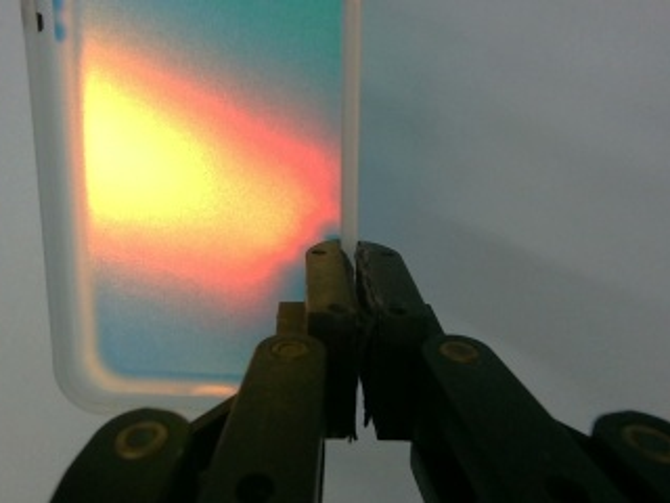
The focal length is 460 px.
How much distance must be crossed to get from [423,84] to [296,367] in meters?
0.122

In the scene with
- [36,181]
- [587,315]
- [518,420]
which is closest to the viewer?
[518,420]

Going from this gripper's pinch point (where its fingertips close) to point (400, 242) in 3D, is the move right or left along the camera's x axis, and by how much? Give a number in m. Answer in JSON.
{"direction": "right", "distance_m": 0.019}

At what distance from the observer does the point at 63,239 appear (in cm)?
16.4

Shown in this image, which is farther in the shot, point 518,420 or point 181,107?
point 181,107

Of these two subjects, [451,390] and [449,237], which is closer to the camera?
[451,390]

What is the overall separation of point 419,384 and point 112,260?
0.423 ft

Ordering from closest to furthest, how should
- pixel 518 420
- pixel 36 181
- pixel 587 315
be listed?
pixel 518 420
pixel 587 315
pixel 36 181

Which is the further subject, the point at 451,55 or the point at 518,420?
the point at 451,55

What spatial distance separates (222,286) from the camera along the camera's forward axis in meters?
0.160

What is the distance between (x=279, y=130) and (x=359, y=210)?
3.8 cm

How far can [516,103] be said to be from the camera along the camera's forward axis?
15.4cm

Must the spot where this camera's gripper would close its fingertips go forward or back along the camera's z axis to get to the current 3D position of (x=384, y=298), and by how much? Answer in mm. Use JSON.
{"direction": "back", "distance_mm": 32}

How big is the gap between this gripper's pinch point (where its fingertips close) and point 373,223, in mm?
47

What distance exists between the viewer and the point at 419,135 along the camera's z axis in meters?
0.157

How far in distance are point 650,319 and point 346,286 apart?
0.373 feet

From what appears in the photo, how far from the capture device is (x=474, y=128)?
155 mm

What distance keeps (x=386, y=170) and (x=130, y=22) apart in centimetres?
10.3

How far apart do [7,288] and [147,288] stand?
0.062 metres

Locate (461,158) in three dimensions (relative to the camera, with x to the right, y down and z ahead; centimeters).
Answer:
(4.2, -3.1, 15.5)

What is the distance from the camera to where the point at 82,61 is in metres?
0.157

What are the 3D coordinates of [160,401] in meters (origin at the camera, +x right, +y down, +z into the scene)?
(-0.063, 0.054, 0.161)

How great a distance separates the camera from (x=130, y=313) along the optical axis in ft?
0.530

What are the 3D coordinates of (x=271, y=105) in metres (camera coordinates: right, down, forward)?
(-0.022, -0.049, 0.153)

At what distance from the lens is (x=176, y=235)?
0.158 meters

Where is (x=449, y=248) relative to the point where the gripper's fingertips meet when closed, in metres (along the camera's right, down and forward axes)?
(0.035, -0.007, 0.041)

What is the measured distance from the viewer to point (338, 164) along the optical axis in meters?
0.155
